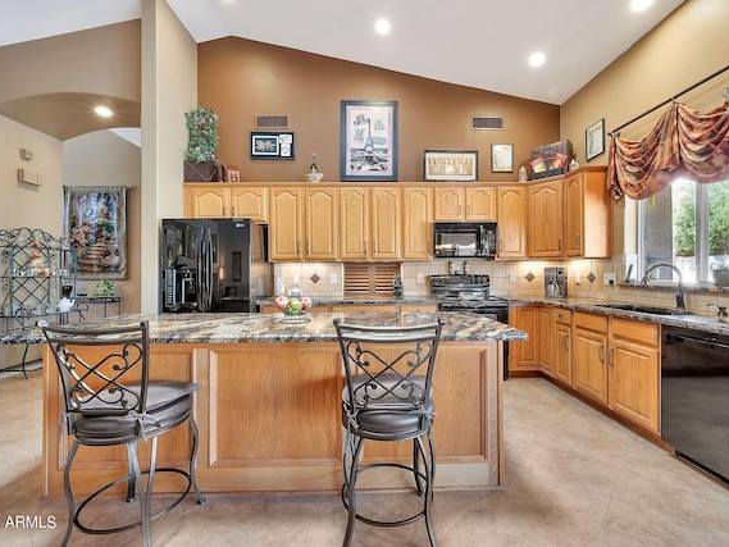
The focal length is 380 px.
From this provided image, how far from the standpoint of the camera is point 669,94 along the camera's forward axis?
10.2 ft

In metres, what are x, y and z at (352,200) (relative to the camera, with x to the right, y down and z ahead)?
(-0.13, -0.86, 4.51)

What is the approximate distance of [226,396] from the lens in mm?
2097

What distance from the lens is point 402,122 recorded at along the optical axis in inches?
193

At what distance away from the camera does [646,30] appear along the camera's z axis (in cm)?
335

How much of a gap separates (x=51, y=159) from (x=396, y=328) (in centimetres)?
583

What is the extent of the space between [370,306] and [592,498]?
104 inches

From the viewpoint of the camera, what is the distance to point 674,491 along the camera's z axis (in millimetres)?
2080

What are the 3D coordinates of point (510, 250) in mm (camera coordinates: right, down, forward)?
(1750, -276, 4518)

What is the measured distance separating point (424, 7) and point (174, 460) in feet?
13.8

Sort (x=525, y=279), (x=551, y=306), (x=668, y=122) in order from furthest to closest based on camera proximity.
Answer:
(x=525, y=279), (x=551, y=306), (x=668, y=122)

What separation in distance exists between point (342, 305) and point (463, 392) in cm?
235

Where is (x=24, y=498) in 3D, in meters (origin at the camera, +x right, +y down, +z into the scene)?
(-1.84, 1.22, 2.12)

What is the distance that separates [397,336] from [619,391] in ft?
7.51

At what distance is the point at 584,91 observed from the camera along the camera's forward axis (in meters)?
4.35

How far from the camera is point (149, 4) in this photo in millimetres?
3868

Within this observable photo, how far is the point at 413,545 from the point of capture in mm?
1700

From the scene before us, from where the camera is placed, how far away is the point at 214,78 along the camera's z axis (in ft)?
15.9

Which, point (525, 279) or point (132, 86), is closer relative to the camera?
point (132, 86)

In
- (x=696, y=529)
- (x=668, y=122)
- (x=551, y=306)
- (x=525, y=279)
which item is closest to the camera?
(x=696, y=529)

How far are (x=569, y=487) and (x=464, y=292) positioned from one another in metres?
2.54

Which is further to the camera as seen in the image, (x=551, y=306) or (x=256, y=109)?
(x=256, y=109)

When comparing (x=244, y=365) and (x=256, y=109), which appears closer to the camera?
(x=244, y=365)
